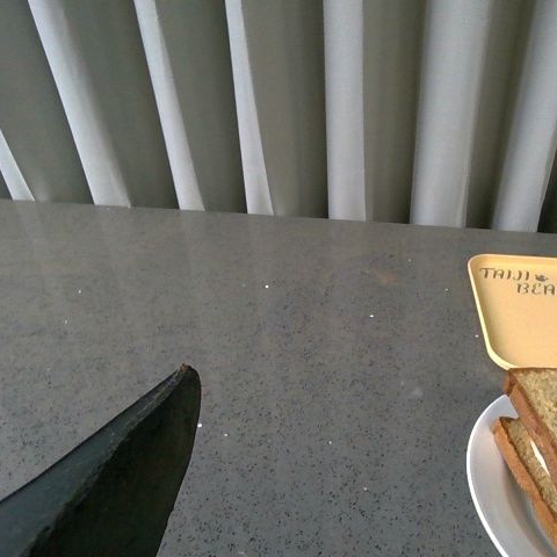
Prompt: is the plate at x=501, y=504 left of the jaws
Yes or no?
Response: No.

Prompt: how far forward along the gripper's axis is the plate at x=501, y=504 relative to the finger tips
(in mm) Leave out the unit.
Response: 114

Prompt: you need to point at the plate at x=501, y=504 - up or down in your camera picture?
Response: down

